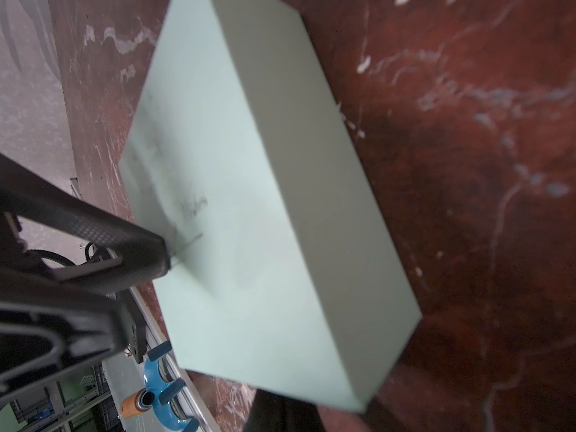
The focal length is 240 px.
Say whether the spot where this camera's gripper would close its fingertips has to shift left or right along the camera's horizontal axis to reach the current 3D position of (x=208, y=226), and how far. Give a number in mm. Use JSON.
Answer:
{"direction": "left", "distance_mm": 19}

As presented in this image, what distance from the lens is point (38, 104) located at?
1.403 feet

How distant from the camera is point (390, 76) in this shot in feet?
0.205

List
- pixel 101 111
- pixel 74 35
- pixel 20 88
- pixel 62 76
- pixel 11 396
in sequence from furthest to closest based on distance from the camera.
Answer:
pixel 20 88 > pixel 62 76 > pixel 74 35 > pixel 101 111 > pixel 11 396

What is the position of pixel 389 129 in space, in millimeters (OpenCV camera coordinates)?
(26, -21, 65)

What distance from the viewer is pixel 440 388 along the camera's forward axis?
6.7 centimetres

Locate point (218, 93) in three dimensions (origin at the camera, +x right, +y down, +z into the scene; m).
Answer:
(-0.015, -0.025, 0.053)

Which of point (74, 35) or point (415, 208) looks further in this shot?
point (74, 35)

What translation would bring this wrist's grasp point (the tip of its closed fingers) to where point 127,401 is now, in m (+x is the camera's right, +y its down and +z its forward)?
(-0.194, 0.159, 0.194)

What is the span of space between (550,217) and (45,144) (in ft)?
2.203

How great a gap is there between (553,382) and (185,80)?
0.104m

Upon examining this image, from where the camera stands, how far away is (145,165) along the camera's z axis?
0.288 feet

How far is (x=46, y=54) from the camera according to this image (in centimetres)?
41.2

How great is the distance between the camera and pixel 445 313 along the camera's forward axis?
0.063 meters

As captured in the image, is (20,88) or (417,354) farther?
(20,88)

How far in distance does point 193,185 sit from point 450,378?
84 mm

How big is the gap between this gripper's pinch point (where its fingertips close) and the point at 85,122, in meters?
0.376

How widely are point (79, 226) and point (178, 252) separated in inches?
1.33

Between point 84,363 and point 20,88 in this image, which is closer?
point 84,363

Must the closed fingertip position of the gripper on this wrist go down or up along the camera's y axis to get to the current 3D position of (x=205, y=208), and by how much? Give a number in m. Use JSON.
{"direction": "up", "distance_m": 0.053}

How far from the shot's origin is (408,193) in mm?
64

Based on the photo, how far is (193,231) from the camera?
71mm

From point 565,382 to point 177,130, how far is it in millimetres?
104

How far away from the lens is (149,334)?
26.8cm

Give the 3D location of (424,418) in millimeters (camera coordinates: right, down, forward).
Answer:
(40, 55, 71)

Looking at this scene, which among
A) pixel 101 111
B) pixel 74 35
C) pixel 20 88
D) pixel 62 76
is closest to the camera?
pixel 101 111

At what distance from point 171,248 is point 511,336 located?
0.096m
